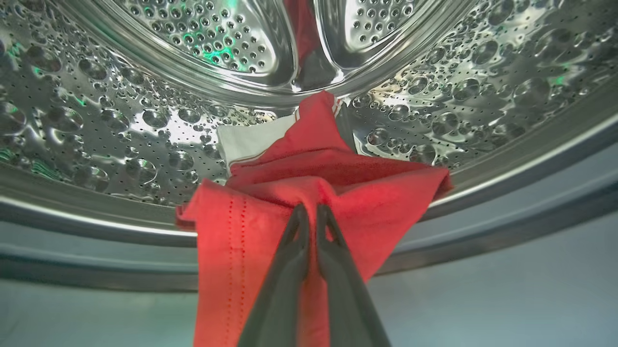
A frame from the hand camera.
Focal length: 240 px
Question: What distance is the steel drum at x=120, y=120 from the camera at? Report lengths in inches. No need to be exact.
Answer: 9

Question: So how far away from us is pixel x=254, y=108 in this picture? Report lengths in inches. No need to be exact.
Answer: 13

Question: Give me the range from the camera to pixel x=287, y=19. Report lengths in inches. No need to be exact.
Answer: 11

Question: Is pixel x=384, y=145 nearer than 8in to the camera or not? Reply YES or NO.
Answer: NO

Question: Of pixel x=247, y=70 and pixel x=105, y=60, which sits deeper in the scene?
Answer: pixel x=247, y=70

Question: camera to pixel x=489, y=15 distance pls
Report lengths in inches. No need to be exact.
Answer: 9

